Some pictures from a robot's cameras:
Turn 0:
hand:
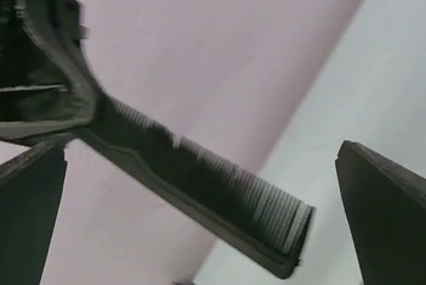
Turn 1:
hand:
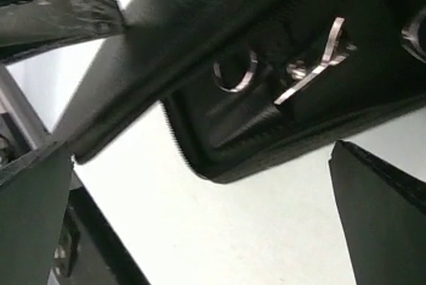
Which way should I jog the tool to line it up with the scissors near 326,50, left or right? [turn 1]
right
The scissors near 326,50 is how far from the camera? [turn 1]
17.8 centimetres
